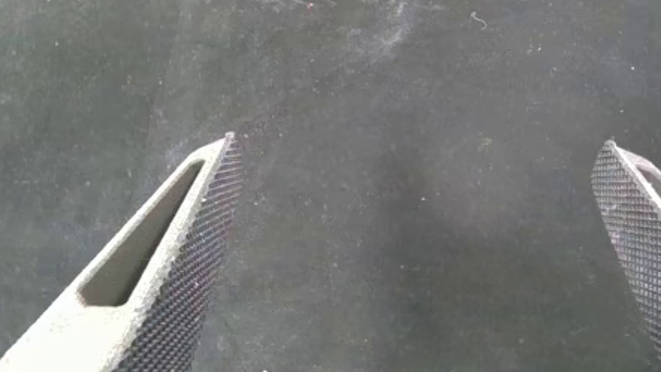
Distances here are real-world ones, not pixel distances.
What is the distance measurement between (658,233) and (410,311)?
0.11m

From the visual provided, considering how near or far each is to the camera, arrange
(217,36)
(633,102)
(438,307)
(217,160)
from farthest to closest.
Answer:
(217,36) → (633,102) → (438,307) → (217,160)

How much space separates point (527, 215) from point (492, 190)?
17 millimetres

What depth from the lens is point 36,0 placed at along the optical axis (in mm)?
259

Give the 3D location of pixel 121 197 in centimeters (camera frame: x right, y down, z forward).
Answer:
(-8.7, 0.5, 21.5)

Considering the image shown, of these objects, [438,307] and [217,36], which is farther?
[217,36]

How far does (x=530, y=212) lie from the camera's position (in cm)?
19.4

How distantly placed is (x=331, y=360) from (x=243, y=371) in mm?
33

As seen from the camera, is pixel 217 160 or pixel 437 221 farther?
pixel 437 221

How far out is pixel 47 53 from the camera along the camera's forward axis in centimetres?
24.6

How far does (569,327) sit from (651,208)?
96mm

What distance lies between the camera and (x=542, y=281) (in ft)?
0.60

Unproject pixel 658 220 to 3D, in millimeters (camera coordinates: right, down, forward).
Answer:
(69, 7, 95)

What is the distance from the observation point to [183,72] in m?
0.24

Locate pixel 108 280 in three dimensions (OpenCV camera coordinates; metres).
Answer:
(-0.040, 0.017, 0.093)

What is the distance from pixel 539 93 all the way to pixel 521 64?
0.02 m

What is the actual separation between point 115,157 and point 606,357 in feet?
0.71

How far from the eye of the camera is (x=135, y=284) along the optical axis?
9.5 centimetres

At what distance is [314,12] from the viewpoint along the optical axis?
0.795 ft

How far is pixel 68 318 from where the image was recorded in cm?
8.6

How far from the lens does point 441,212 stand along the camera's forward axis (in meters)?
0.20

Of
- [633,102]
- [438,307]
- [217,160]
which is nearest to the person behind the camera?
[217,160]

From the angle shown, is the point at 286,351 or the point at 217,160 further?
the point at 286,351
